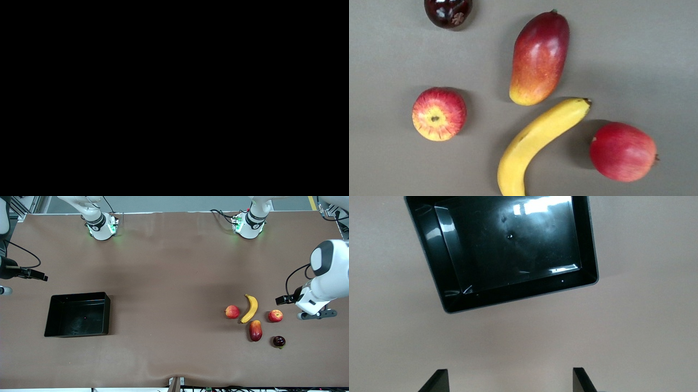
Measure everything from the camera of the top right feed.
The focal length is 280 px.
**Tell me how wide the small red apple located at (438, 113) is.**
The small red apple located at (438, 113): about 7.0 centimetres.

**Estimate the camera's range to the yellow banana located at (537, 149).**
The depth is 38.8 centimetres.

